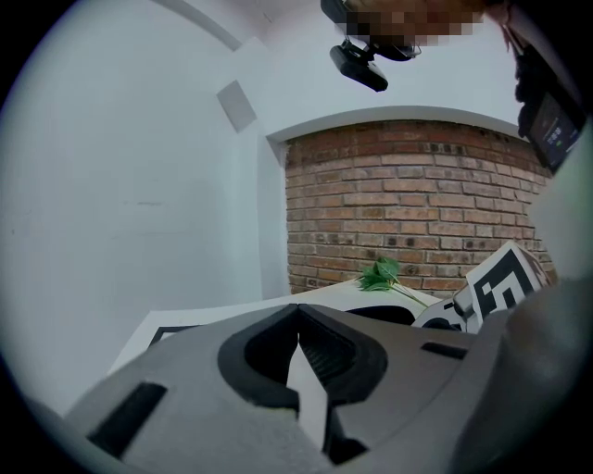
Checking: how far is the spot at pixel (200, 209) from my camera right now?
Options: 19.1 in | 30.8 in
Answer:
19.1 in
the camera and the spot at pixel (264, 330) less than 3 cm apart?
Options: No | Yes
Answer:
No
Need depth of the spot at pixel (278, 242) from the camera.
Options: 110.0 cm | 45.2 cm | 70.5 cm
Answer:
70.5 cm
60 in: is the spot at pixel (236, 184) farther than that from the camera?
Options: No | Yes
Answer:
No
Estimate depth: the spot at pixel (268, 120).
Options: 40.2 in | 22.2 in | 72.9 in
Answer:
22.2 in
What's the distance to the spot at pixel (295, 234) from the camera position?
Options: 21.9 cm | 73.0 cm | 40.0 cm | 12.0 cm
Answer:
73.0 cm
